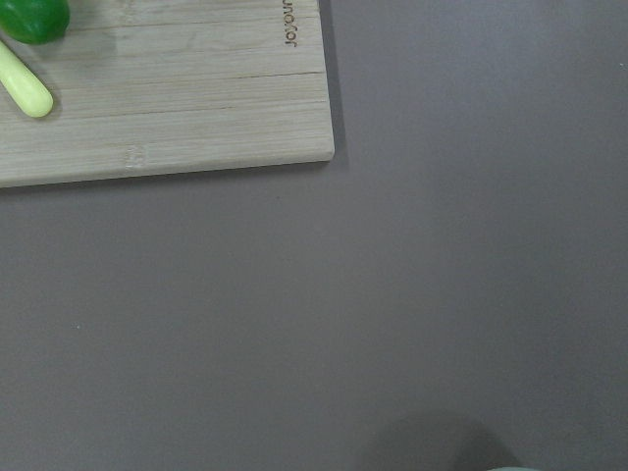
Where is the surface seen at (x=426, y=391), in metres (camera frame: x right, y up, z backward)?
(0.083, -0.114, -0.339)

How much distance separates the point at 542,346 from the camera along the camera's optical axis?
0.350m

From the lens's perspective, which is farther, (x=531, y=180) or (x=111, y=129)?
(x=531, y=180)

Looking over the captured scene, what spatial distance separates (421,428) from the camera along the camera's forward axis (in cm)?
33.6

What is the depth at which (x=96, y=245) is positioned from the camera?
0.331 meters

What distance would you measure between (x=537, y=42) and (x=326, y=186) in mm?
216

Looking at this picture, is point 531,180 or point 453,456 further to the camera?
point 531,180

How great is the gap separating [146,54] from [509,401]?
373 mm

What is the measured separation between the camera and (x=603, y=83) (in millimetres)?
379

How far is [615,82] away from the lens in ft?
1.245

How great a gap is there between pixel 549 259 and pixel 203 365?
276 mm

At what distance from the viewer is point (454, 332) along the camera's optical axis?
0.346 m

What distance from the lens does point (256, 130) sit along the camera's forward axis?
0.335 m

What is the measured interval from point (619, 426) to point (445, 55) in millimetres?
320

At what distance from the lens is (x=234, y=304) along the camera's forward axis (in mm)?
335

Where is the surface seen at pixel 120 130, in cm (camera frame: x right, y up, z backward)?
(-13.9, 7.7, -32.6)

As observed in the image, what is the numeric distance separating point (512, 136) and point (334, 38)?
0.163m

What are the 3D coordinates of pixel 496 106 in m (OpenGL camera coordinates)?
(0.146, 0.106, -0.368)

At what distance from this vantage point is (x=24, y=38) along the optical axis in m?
0.305

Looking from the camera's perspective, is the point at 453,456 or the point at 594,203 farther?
the point at 594,203

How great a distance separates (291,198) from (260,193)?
24mm
